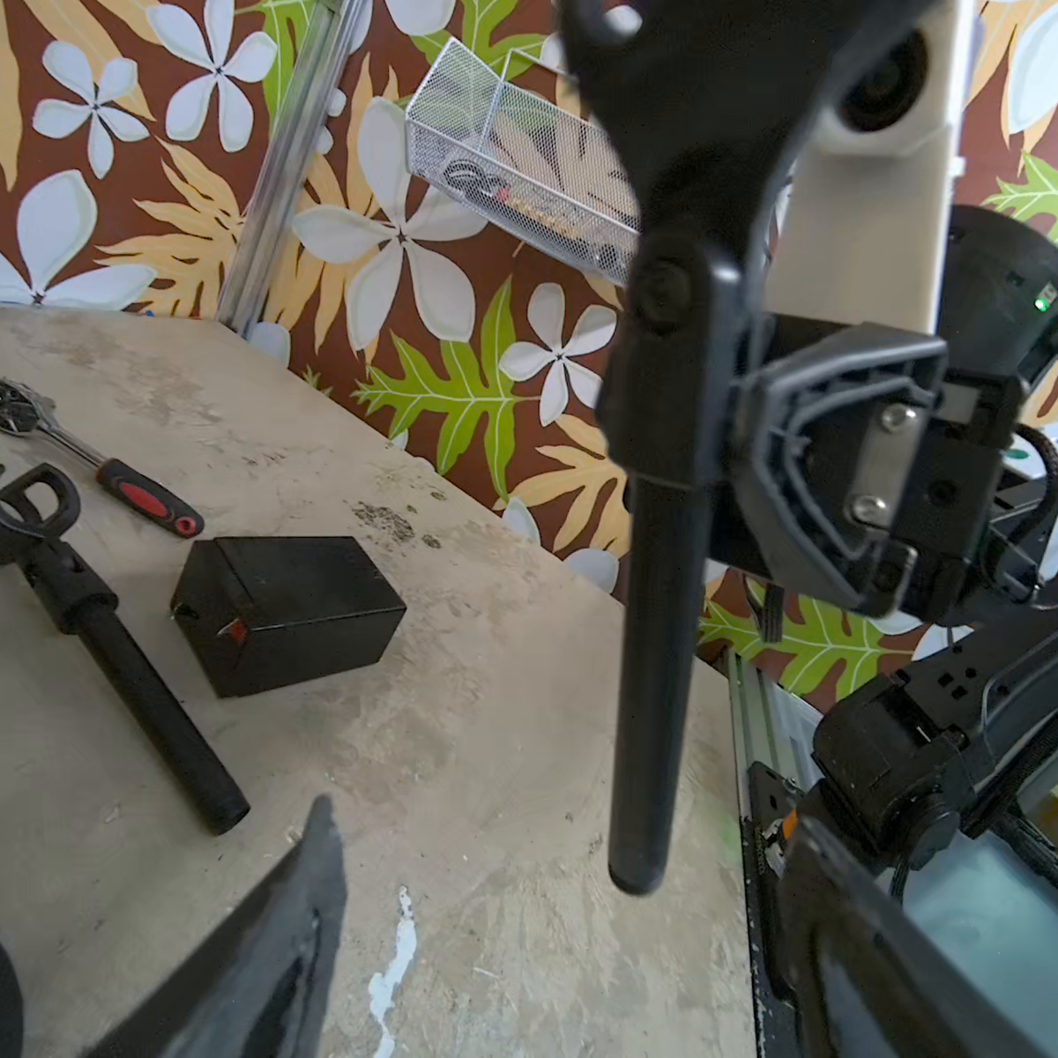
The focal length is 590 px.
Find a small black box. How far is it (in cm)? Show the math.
Location: (288, 607)
Edge pixels: (270, 536), (305, 679)
Span in the image = sqrt((305 - 270)^2 + (679 - 536)^2) = 147 px
Actual span: about 7.9 cm
Distance from the camera = focal length * actual span / span in the image = 590 * 7.9 / 147 = 31.7 cm
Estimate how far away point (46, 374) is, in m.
0.440
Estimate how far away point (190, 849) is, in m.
0.241
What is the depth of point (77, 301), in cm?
57.9
